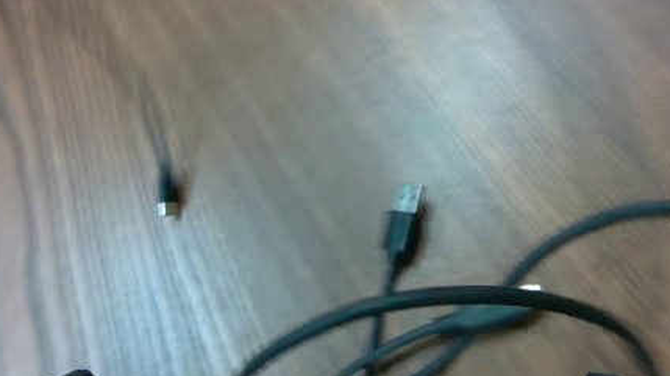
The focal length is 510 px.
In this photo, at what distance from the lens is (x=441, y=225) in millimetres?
213

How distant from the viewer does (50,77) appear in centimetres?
34.9

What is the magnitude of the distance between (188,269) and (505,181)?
0.157 metres

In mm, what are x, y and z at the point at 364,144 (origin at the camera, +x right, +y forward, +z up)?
(14, 240, 20)

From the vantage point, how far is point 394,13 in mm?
259

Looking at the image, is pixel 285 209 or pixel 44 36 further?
pixel 44 36

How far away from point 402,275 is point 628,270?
0.281 feet

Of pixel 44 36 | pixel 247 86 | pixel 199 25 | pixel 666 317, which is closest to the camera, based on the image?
pixel 666 317

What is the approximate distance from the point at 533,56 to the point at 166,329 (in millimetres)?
214

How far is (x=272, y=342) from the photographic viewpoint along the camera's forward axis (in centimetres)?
22.4

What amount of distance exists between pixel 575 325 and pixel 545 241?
0.110ft

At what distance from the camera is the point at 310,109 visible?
0.848 feet

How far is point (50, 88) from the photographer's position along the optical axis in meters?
0.344

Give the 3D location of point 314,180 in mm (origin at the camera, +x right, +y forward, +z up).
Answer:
(-10, 244, 4)

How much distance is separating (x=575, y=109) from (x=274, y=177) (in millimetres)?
140

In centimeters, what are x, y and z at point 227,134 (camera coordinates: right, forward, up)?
(-5.7, 27.3, 2.8)

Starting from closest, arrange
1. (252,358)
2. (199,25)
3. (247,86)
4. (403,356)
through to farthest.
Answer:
(403,356), (252,358), (247,86), (199,25)

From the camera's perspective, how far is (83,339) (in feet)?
0.870

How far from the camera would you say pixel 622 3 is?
216 mm

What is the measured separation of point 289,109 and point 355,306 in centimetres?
10.8

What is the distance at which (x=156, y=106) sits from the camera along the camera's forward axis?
0.300 m
